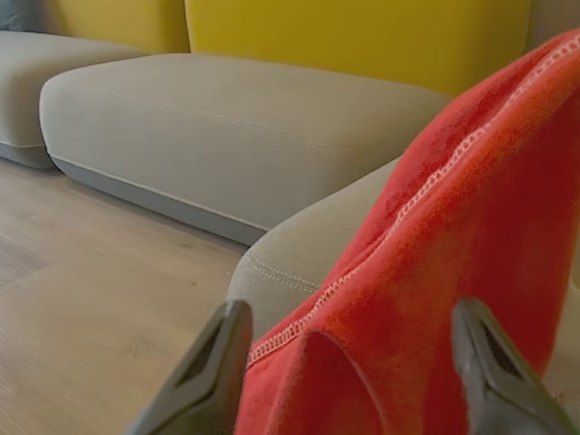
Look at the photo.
depth of the point at 105,294 ... 1.1 metres.
the point at 233,222 depth estimate ... 1.2 metres.
distance camera to the point at 39,129 ... 1.7 metres.
the point at 104,239 z-depth ... 1.4 metres.
depth reading for the point at 182,138 ... 1.2 metres.
Distance (the point at 69,51, the point at 105,294) ... 1.0 metres.
the point at 37,149 range from camera ... 1.7 metres.
direct distance the point at 104,239–the point at 233,222 ... 0.4 metres.
